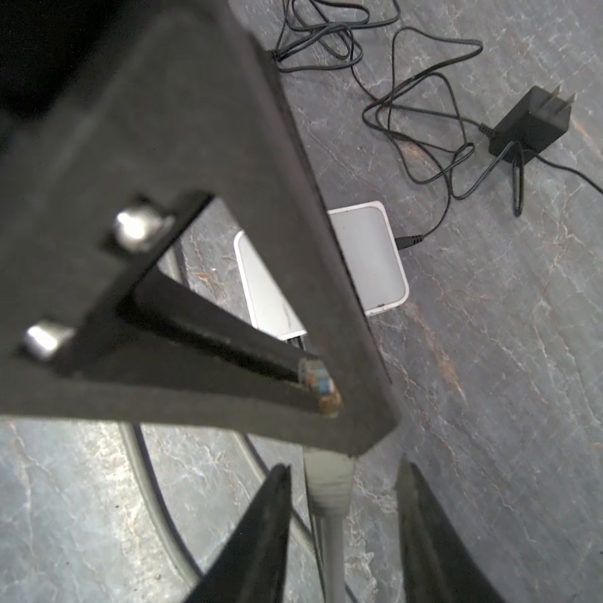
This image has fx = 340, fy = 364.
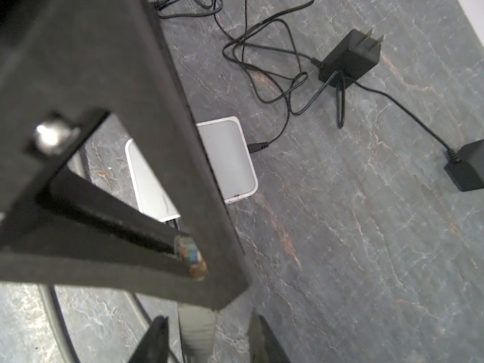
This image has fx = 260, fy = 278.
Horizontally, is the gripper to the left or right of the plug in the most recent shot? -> left
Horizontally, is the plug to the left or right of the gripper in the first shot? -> right
